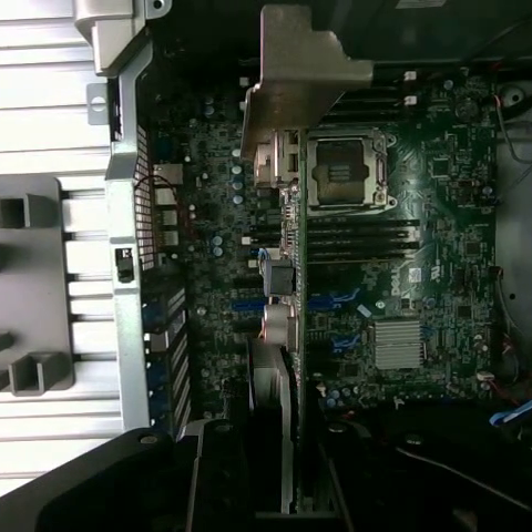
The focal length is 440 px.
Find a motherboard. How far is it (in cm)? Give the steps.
Location: (388, 210)
Edge pixels: (171, 255), (494, 234)
Size in pixels = √((494 - 171)² + (255 - 234)²) = 324 px
Actual size ≈ 29.4 cm
Depth = focal length × actual size / size in pixels = 440 × 29.4 / 324 = 39.9 cm
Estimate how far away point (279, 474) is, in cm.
11.8
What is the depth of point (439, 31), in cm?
32.0
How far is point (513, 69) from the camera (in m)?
0.379
